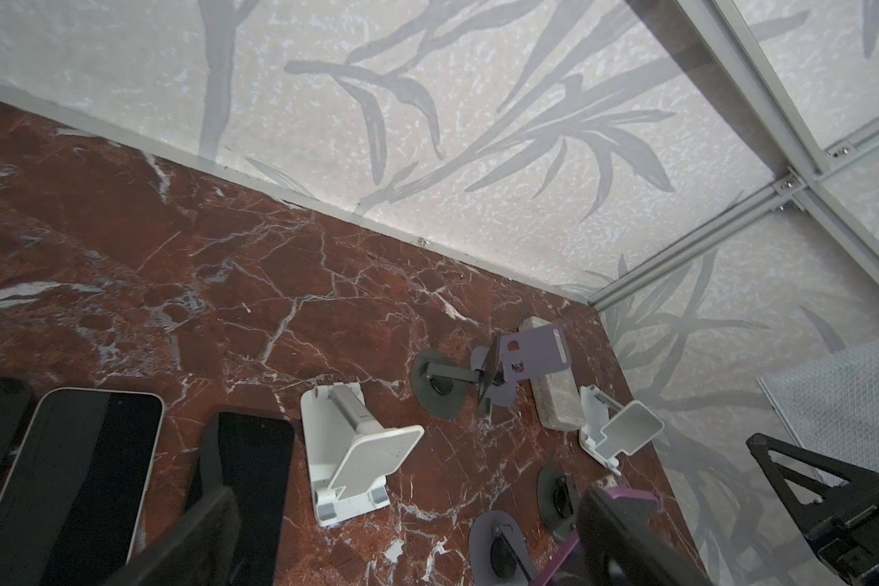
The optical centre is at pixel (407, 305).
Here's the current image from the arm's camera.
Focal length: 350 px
Give the vector from the gripper fingertips to the phone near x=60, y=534 in inches, in the camera frame with x right, y down, z forward. (-8.3, 3.1, 4.7)
